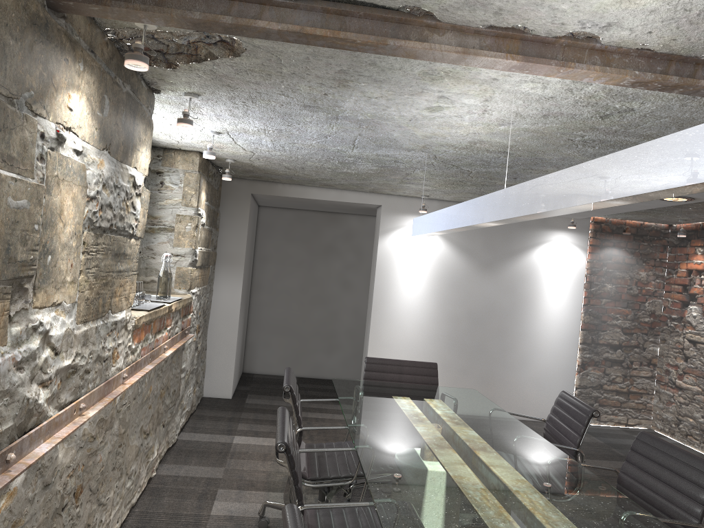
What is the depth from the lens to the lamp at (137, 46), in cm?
198.9
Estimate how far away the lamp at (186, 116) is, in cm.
289.3
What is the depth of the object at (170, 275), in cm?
401.5
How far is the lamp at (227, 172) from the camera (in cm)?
479.7
